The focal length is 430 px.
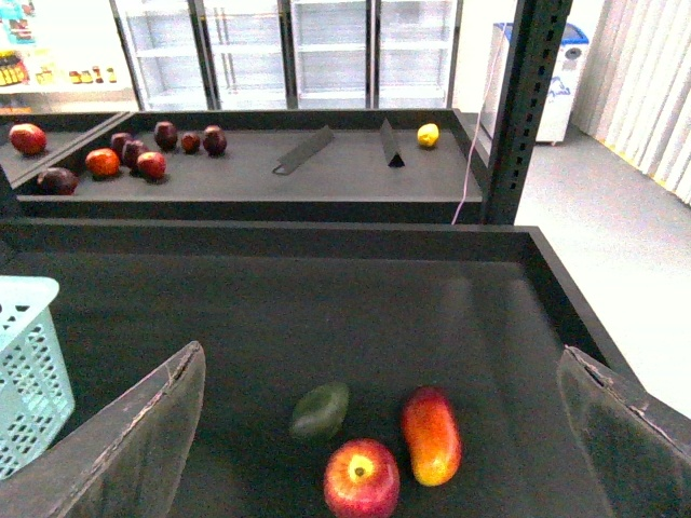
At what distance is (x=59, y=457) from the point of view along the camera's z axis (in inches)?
2.57

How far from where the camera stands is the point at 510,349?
0.649m

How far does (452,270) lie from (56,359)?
2.113ft

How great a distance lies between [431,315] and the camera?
0.714 metres

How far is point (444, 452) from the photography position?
0.461m

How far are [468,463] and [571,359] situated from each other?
1.474ft

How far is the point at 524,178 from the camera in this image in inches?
31.06

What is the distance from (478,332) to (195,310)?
467 mm

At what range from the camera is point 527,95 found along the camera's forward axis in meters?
0.698

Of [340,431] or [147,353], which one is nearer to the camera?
[340,431]

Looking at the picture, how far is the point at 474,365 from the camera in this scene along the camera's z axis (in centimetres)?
61.9

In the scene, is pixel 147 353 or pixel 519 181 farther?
pixel 519 181

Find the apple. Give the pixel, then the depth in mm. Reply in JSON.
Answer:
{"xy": [363, 479], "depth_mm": 422}

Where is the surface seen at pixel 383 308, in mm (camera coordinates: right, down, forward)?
(65, 75, 730)

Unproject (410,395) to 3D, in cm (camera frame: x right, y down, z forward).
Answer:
(8.1, 16.4, 53.5)

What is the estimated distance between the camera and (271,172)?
1.205 metres

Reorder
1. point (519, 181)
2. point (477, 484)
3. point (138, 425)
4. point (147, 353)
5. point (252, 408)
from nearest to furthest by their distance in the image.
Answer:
point (138, 425) < point (477, 484) < point (252, 408) < point (147, 353) < point (519, 181)

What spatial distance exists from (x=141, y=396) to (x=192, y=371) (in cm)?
1.4
